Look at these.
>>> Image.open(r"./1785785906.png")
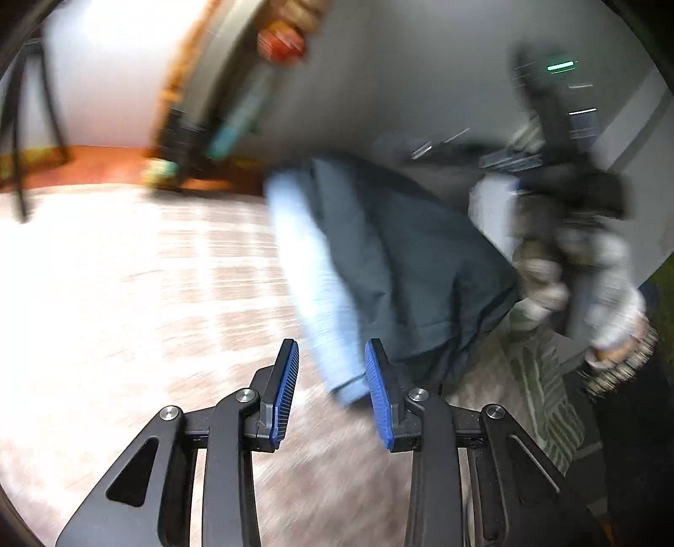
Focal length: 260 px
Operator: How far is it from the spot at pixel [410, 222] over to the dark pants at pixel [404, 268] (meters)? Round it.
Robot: 0.06 meters
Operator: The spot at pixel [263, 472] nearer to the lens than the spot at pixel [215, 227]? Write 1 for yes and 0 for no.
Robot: 1
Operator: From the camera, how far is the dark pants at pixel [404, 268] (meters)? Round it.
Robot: 0.20 meters
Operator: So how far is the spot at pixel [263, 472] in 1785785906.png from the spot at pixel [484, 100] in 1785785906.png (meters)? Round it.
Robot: 0.53 meters
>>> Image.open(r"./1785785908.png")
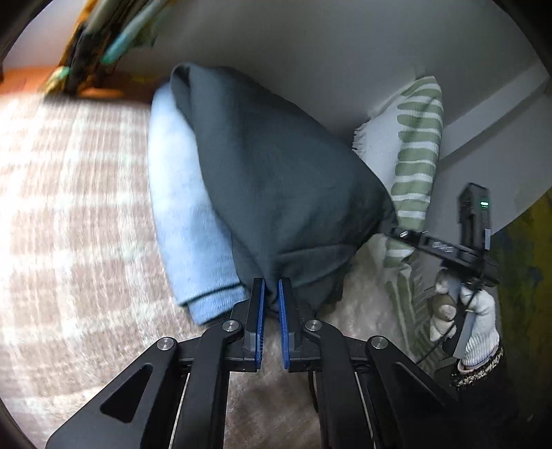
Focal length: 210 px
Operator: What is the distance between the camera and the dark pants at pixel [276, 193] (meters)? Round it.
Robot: 0.13 meters
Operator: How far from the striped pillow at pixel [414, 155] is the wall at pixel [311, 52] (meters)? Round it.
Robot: 0.32 meters
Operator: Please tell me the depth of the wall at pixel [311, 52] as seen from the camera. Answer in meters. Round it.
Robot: 0.24 meters
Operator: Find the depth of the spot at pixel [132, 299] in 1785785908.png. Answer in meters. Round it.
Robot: 0.10 meters
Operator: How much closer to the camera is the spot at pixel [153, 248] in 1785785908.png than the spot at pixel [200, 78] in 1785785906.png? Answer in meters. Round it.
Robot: 0.02 meters
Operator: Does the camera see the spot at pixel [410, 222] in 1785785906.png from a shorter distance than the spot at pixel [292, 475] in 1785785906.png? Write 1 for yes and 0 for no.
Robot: 0
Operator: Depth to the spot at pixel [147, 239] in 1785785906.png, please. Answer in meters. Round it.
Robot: 0.16 meters
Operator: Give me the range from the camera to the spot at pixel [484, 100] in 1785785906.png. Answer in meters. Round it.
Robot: 0.29 meters
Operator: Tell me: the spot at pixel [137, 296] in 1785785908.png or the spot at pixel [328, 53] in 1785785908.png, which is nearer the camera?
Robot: The spot at pixel [137, 296] in 1785785908.png
